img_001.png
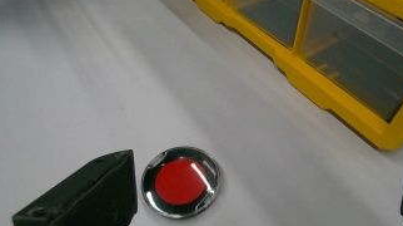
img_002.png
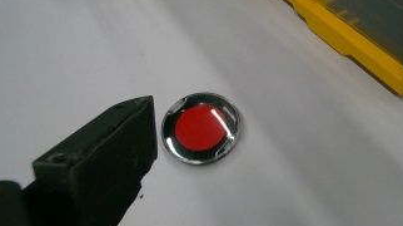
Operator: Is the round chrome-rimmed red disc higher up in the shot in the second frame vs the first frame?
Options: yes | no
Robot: yes
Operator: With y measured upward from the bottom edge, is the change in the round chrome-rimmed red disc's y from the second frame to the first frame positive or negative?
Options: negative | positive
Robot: negative
